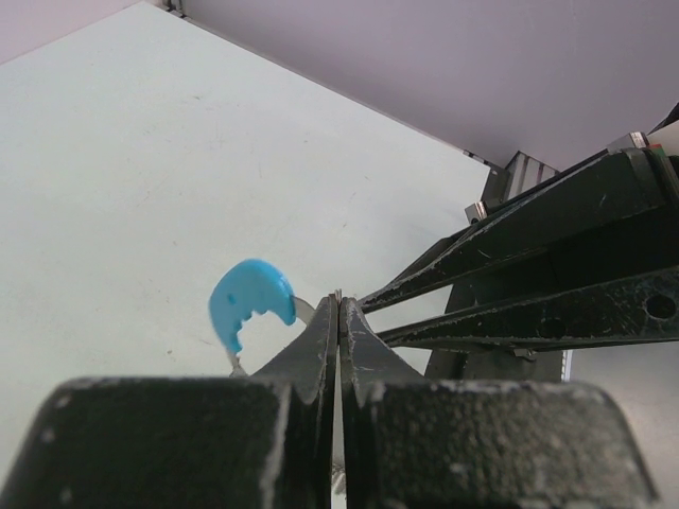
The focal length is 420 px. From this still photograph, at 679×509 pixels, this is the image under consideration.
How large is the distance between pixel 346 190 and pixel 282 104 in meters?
0.21

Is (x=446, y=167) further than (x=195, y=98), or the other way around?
(x=446, y=167)

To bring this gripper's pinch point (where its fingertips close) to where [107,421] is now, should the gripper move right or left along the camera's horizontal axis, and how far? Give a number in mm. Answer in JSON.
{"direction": "left", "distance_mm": 17}

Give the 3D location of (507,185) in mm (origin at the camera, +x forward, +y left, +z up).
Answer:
(719, -286, 127)

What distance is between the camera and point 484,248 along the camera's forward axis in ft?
0.54

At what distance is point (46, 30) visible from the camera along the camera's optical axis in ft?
2.03

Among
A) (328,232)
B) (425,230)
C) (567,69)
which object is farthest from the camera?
(567,69)

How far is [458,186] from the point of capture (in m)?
0.67

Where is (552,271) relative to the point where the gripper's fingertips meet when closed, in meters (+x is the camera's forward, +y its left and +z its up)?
(0.009, -0.082, 0.012)

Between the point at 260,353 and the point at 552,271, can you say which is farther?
the point at 260,353

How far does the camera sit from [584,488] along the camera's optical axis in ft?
0.10

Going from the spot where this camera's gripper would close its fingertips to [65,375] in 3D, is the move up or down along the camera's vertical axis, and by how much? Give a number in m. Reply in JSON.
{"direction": "down", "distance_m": 0.091}

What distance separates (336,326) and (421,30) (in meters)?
0.71

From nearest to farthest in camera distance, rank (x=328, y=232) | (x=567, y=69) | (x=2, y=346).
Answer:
(x=2, y=346) < (x=328, y=232) < (x=567, y=69)

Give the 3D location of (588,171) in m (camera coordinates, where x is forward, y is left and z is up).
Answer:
(0.149, -0.089, 0.031)

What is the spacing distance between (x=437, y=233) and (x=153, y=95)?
0.47 meters

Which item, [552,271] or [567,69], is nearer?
[552,271]

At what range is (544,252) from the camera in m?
0.16

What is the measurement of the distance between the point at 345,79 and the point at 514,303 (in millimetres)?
737

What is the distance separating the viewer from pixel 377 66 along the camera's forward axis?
0.76 metres

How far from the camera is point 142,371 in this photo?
0.39 metres

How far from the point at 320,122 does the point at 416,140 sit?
0.17 m

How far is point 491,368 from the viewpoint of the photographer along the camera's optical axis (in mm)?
483

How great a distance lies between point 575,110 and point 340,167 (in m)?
0.41

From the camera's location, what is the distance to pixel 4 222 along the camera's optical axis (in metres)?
0.45

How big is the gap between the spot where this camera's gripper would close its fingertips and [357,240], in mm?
407

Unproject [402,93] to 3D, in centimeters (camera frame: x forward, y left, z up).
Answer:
(77.3, -11.1, 30.7)
